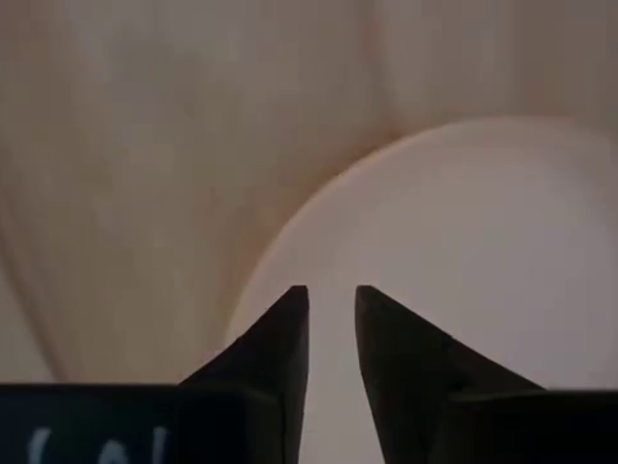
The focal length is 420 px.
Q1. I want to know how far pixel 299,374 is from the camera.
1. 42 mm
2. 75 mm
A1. 2

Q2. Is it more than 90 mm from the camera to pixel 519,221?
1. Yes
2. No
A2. 1

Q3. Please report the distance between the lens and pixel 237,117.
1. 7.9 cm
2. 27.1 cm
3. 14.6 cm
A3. 3

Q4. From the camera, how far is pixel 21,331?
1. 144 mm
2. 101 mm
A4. 1

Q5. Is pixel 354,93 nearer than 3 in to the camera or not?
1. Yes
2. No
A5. 2

